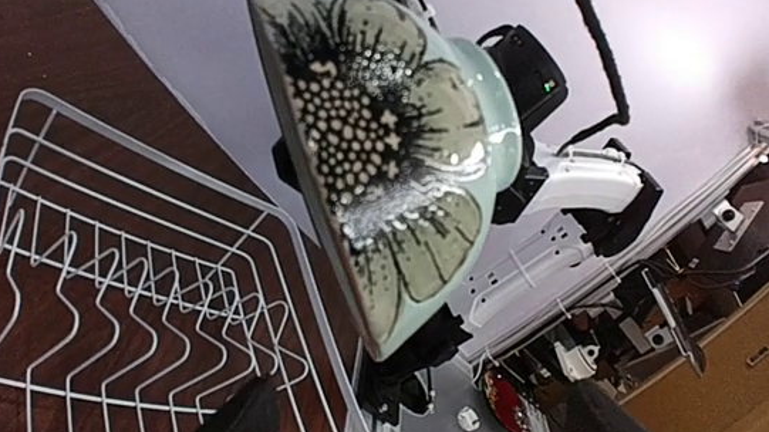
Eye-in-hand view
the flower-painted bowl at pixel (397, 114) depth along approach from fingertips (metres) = 0.03
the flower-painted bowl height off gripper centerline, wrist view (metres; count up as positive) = 0.05
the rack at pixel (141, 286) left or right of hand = left
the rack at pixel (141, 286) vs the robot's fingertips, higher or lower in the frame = higher
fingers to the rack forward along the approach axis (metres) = 0.23
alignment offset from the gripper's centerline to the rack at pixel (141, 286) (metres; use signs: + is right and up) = (-0.26, -0.18)
